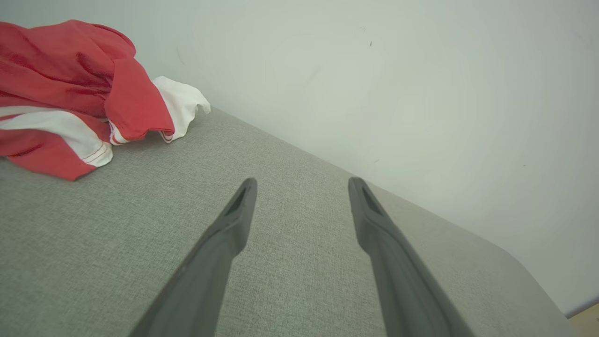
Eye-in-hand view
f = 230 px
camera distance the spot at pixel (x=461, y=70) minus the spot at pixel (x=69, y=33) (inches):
12.3
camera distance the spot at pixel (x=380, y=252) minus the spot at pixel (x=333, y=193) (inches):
-11.9
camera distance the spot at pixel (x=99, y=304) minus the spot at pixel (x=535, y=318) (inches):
-8.4
